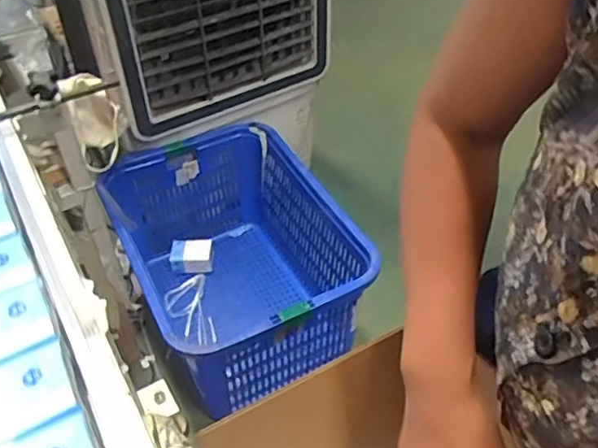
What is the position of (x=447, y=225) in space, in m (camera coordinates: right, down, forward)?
(0.110, 0.001, 0.424)

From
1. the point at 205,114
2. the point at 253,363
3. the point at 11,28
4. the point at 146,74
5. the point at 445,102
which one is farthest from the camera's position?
the point at 205,114

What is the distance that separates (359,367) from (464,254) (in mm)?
156

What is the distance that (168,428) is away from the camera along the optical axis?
119.1 centimetres

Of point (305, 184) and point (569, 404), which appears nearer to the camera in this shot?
point (569, 404)

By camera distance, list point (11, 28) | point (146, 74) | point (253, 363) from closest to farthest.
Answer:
point (11, 28) < point (253, 363) < point (146, 74)

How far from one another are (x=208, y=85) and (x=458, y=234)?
53.11 inches

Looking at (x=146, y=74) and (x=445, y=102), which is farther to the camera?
(x=146, y=74)

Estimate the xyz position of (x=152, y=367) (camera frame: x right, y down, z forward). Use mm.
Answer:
(-402, 395, 1578)

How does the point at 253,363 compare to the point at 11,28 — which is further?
the point at 253,363

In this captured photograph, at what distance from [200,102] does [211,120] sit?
69mm

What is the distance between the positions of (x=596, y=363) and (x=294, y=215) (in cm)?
148.2

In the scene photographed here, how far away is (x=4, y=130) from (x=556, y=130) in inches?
29.02

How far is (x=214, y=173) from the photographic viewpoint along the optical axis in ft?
5.88

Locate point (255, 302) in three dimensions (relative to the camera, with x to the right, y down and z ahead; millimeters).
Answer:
(-127, 231, 1700)

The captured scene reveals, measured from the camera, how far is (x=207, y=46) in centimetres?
158.7

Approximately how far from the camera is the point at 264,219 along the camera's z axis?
6.371 ft

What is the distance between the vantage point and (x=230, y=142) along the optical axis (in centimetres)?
177.5

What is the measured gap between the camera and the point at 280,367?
54.35 inches

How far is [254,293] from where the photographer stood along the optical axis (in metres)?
1.74

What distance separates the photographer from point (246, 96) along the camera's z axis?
1736mm

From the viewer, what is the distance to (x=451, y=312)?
415 mm

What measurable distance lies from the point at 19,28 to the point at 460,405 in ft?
3.27
